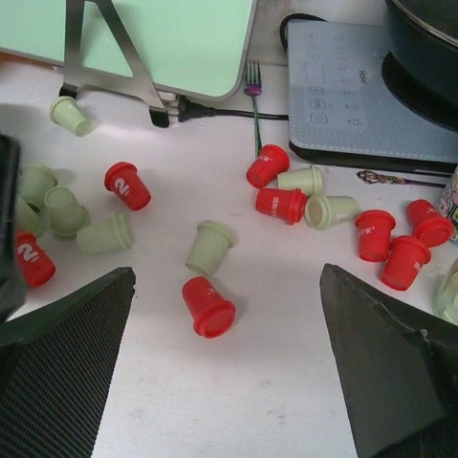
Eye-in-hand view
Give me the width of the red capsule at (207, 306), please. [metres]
0.030 m or so.
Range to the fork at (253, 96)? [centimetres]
It's roughly 49.9 cm from the lens.
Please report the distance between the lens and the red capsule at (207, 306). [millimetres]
The red capsule at (207, 306) sits about 287 mm away.
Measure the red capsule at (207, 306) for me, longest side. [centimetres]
I'd guess 4.9 cm.
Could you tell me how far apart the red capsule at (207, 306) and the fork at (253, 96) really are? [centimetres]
It comes to 32.3 cm.
